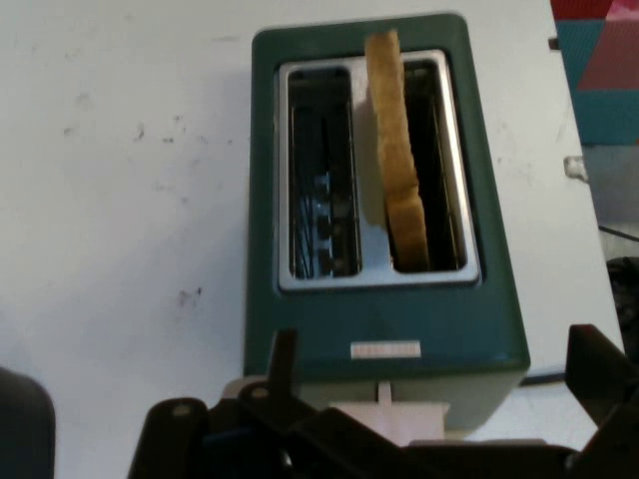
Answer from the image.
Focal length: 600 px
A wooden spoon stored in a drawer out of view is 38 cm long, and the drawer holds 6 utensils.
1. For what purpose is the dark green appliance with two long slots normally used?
It is normally used for toasting slices of bread.
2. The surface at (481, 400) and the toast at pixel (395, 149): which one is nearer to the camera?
toast at pixel (395, 149)
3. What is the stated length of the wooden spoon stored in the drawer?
The stated length of the wooden spoon is 38 cm.
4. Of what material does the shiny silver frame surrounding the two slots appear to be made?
The shiny silver frame appears to be made of metal.
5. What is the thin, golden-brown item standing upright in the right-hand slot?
A slice of bread
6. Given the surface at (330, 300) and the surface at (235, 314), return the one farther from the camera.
surface at (235, 314)
